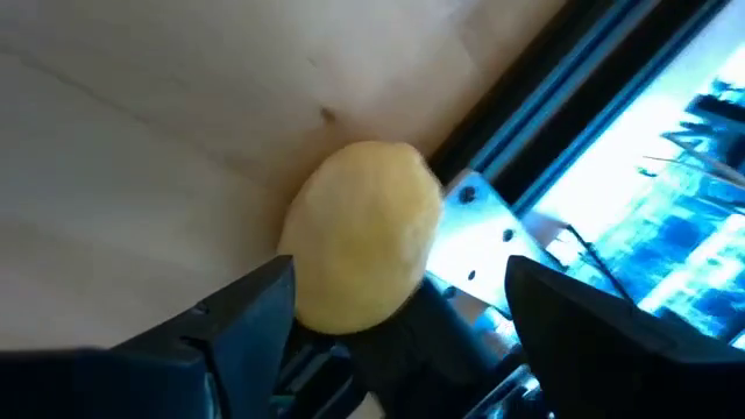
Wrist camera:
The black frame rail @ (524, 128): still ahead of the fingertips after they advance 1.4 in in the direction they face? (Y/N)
Y
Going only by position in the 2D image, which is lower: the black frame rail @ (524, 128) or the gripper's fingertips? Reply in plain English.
The gripper's fingertips are lower in the 2D image.
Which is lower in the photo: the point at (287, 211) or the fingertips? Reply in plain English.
In the photo, the fingertips appear lower than the point at (287, 211).
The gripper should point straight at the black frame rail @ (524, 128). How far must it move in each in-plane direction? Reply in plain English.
You point straight at the black frame rail @ (524, 128) after moving 2.2 in to the right and 1.2 in up.
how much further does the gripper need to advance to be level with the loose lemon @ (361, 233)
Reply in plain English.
The along-axis distance from the fingertips to the loose lemon @ (361, 233) works out to 0.8 in.
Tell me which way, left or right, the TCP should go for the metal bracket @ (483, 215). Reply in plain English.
Measured against the claw, the metal bracket @ (483, 215) lies right.
